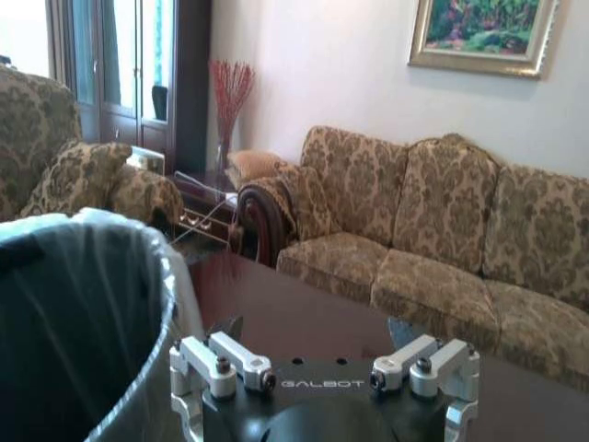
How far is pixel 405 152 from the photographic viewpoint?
2.04 metres

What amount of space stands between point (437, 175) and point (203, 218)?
1580mm

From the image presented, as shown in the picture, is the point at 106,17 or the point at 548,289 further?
the point at 106,17

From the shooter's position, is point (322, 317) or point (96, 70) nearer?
point (322, 317)

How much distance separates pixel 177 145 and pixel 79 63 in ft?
4.87

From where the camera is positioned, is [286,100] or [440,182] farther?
[286,100]

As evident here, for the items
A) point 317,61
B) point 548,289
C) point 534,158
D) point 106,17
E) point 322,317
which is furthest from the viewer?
point 106,17

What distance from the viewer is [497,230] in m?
1.78

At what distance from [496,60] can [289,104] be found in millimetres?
1530

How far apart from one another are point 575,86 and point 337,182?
4.948ft

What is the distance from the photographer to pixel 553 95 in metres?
1.86

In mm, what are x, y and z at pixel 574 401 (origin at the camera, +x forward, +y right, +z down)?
(860, 807, 385)

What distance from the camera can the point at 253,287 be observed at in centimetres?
114.7

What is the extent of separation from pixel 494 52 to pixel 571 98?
19.23 inches

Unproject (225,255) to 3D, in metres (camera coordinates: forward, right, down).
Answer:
(1.348, -0.320, 0.102)

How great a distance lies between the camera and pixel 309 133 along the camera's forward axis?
2.28 m

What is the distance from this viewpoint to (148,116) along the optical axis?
282.0 cm

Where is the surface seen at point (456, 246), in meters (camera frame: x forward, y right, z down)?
(1.860, 0.998, 0.099)

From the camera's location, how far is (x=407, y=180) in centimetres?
200.6

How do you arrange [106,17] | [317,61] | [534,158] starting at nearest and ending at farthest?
[534,158], [317,61], [106,17]

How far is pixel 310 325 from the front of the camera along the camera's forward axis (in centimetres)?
99.0

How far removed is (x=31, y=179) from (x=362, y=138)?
192.9 centimetres

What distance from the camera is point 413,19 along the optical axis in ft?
6.98
